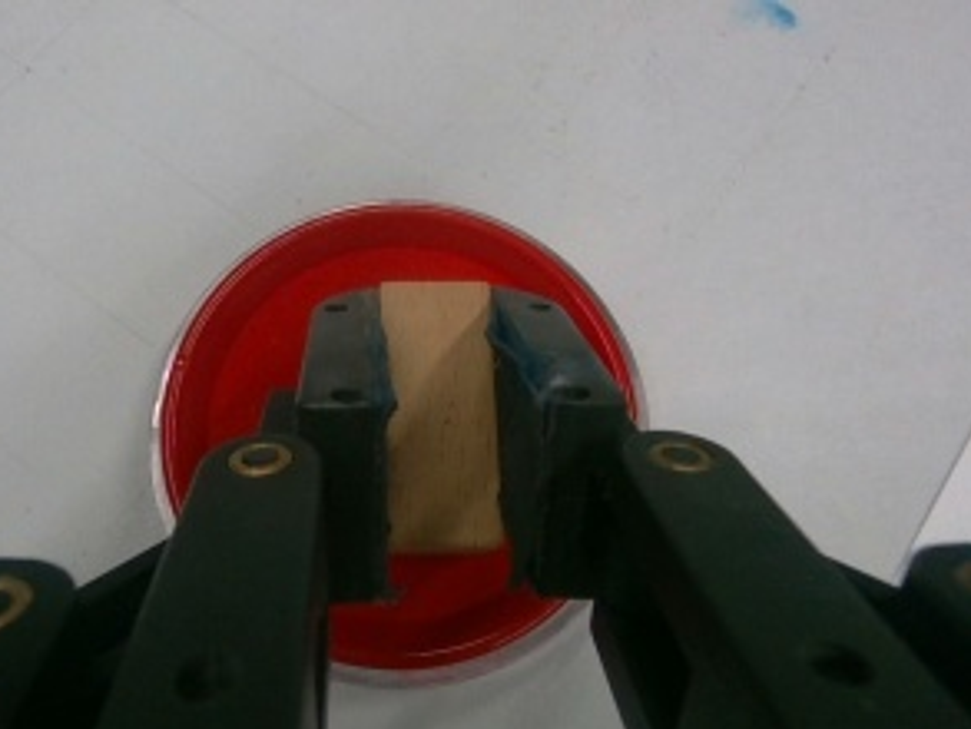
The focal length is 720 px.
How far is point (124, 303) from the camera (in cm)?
13.5
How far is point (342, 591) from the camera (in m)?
0.086
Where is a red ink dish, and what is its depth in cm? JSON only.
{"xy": [240, 399], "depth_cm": 11.7}
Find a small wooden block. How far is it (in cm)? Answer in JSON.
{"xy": [442, 412], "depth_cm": 9.9}
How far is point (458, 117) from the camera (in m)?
0.145
